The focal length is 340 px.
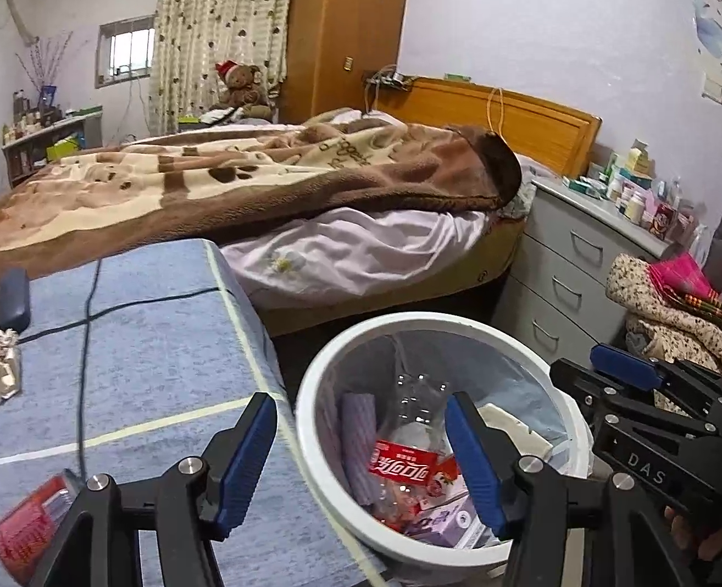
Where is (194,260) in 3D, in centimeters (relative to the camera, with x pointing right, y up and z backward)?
(-20.3, 4.2, -37.8)

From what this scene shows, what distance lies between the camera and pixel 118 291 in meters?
0.310

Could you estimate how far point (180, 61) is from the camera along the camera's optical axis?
1.740 meters

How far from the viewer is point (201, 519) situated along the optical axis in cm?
5.6

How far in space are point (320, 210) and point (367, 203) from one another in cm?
10.6

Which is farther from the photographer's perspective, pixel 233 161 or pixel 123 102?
pixel 123 102

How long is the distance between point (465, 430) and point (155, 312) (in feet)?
1.017

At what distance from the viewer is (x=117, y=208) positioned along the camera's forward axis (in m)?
0.617

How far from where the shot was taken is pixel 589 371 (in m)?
0.150

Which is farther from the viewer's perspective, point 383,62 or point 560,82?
point 383,62

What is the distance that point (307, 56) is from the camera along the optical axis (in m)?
1.730

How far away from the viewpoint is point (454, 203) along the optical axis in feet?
2.472

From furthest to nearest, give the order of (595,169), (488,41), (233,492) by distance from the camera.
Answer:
(488,41) > (595,169) > (233,492)

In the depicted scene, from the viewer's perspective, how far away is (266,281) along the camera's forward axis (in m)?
0.541

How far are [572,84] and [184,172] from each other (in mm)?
1384

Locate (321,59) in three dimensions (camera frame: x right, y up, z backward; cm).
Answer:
(-23.3, 137.4, -162.2)

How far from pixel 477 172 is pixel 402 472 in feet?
2.531

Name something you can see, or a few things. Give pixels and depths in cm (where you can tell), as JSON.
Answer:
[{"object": "tabletop", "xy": [147, 365], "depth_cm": 23.9}, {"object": "red can", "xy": [29, 530]}]
